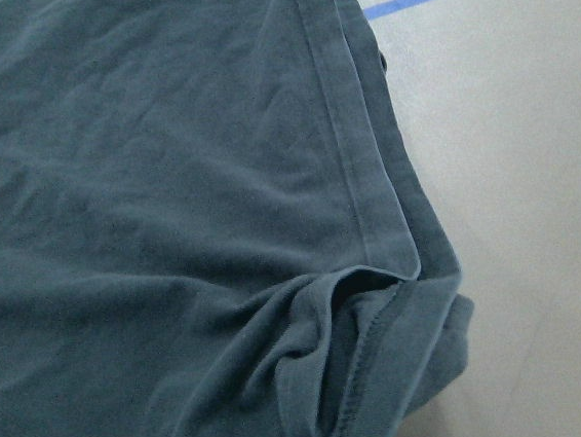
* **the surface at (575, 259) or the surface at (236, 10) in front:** the surface at (575, 259)
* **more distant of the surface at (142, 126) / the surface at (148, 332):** the surface at (142, 126)
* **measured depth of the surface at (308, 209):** 25 centimetres
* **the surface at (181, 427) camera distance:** 20 centimetres
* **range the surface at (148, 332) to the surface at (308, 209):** 10 centimetres
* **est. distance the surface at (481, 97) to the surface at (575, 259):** 10 centimetres
